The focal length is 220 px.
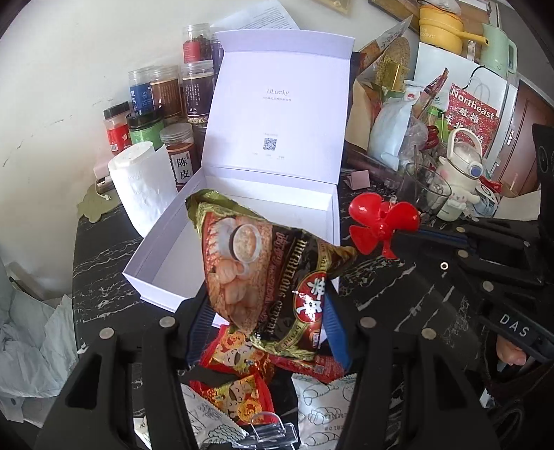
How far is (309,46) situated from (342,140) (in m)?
0.173

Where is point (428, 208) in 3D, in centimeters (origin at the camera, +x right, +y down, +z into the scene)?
(22.3, -2.3, 26.2)

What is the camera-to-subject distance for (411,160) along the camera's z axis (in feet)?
1.143

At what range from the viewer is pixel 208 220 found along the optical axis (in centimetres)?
10.1

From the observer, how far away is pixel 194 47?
299 mm

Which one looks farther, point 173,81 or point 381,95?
point 381,95

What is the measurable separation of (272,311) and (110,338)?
7.0 centimetres

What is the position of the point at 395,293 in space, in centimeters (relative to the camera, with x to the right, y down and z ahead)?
(16.3, 9.5, 25.5)

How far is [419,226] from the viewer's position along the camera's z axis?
0.119m

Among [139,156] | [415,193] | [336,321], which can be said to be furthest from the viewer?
[415,193]

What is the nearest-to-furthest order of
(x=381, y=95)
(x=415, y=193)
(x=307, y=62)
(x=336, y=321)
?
(x=336, y=321), (x=415, y=193), (x=307, y=62), (x=381, y=95)

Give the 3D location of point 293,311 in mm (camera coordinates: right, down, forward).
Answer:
(8, 42, 98)

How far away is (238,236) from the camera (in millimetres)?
96

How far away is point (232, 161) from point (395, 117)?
12.94 inches

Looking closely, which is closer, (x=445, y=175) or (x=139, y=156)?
(x=139, y=156)

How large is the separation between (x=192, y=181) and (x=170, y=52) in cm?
32.3

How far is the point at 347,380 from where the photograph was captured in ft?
0.505

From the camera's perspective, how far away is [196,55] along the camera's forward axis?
0.313 m

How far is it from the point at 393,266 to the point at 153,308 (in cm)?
33.4

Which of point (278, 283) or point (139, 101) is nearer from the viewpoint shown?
point (278, 283)

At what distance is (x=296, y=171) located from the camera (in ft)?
1.062

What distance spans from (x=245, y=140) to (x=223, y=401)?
1.127ft

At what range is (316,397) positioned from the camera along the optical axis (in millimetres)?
138
